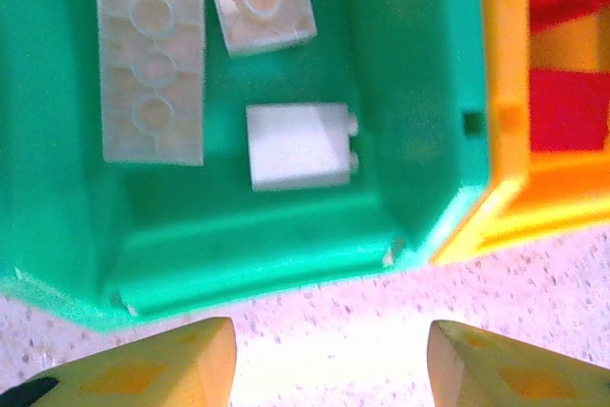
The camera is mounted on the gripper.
Q: To aim at the cream lego brick @ (149, 1), where should the TCP go, across and up or down?
(A) left: 2.3 inches / up: 2.8 inches
(B) right: 2.3 inches / down: 2.8 inches
(C) right: 2.3 inches / up: 2.8 inches
(D) left: 2.3 inches / down: 2.8 inches
A: (A)
Q: left/right distance from the fingertips to the green bin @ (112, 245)
(A) left: 2.9 inches
(B) right: 2.9 inches
A: (A)
Q: How much more forward travel do the fingers need to be level with the cream lego brick @ (149, 1)?
(A) 2.8 inches
(B) 0.7 inches
(C) 0.3 inches
(D) 1.4 inches
A: (A)
